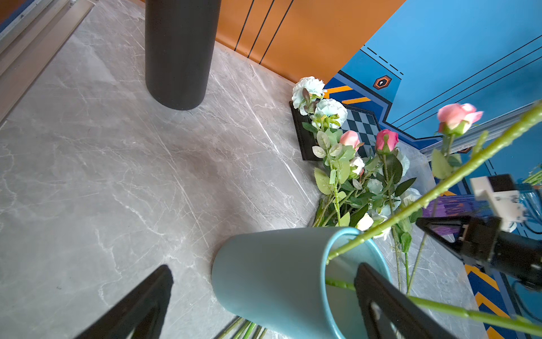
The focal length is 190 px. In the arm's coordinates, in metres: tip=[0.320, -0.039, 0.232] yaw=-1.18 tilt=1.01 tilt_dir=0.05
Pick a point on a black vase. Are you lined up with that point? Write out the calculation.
Black vase: at (181, 23)
Going straight down, the gripper lands at: (193, 269)
Offset right in the image ≈ -0.076 m
Offset up in the image ≈ 0.243 m
Image right, in the arm's axes = (cos(yaw), sin(yaw)) = (cos(-1.18), sin(-1.18)) = (0.381, -0.925)
Image up, in the arm's axes = (-sin(yaw), cos(yaw)) = (0.925, 0.381)
Move = offset right × image right + offset up × image up = -0.076 × (0.381, -0.925) + 0.243 × (0.925, 0.381) = (0.196, 0.163) m
New position = tip + move = (0.320, -0.039) + (0.196, 0.163) = (0.516, 0.124) m
Length of the move = √(0.196² + 0.163²) = 0.255 m
Lined up (within 0.02 m)? 0.255 ≥ 0.02, so no
